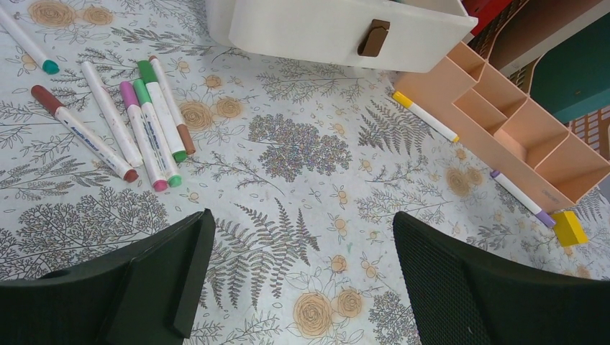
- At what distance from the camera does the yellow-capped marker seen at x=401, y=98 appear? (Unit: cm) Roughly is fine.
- 47 cm
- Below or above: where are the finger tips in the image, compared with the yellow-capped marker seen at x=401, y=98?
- below
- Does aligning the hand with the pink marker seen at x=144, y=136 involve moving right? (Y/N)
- N
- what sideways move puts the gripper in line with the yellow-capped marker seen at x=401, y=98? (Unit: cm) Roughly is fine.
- right by 14 cm
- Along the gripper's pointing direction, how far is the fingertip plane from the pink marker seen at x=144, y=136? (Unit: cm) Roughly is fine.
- 14 cm
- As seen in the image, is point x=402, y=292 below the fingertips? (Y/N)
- Y
